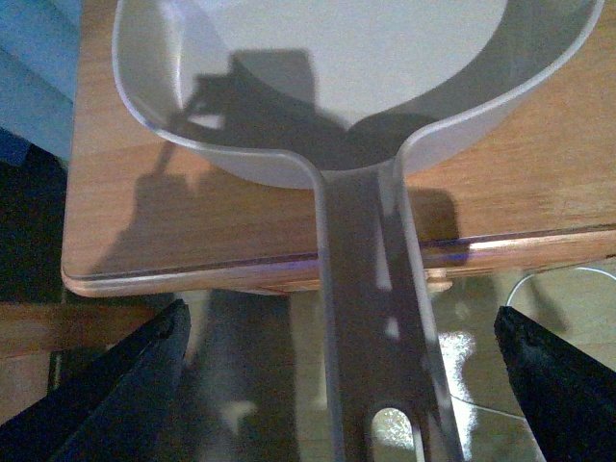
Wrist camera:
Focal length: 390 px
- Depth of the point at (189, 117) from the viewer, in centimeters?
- 21 centimeters, roughly.
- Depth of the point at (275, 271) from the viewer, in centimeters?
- 19 centimeters, roughly.
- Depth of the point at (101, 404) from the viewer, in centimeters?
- 7 centimeters, roughly.
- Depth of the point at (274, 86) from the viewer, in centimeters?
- 21 centimeters, roughly.
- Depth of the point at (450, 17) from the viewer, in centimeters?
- 20 centimeters, roughly.
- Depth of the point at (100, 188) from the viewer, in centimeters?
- 22 centimeters, roughly.
